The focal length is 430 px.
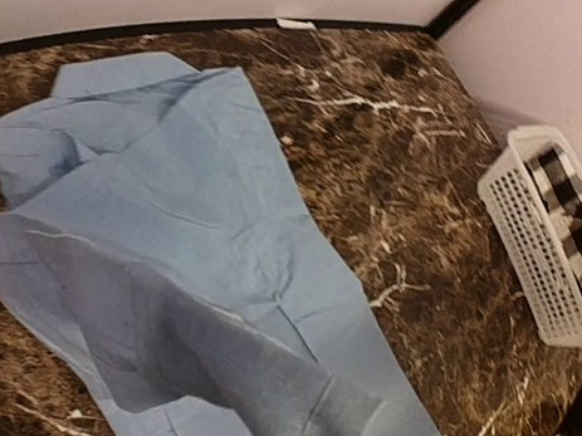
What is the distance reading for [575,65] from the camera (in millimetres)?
628

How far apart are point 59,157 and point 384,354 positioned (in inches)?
14.09

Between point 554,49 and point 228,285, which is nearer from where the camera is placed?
point 228,285

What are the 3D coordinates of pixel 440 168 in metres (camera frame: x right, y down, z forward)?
(0.215, -0.070, 0.594)

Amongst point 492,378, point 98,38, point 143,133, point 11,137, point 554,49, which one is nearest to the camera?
point 11,137

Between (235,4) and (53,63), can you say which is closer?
(53,63)

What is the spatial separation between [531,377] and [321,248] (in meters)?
0.387

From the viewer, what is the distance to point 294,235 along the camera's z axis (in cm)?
41.3

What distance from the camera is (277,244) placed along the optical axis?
0.398 m

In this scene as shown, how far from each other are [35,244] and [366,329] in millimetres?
309

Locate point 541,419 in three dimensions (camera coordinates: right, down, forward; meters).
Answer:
(0.362, 0.293, 0.506)

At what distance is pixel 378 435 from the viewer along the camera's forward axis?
376 millimetres

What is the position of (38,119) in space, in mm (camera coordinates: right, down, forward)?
(-215, -83, 318)

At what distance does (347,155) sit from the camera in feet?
1.676

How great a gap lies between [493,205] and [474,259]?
97mm

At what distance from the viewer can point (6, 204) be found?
304 mm

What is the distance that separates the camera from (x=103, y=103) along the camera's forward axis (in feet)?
1.173

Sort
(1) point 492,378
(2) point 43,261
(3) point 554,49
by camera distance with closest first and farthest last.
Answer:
(2) point 43,261 < (1) point 492,378 < (3) point 554,49

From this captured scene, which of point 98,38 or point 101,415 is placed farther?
point 98,38

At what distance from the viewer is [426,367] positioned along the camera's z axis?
1.462ft

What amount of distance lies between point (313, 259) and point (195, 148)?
152 mm

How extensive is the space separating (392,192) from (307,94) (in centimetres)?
16.1

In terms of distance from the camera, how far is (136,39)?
1.417 ft
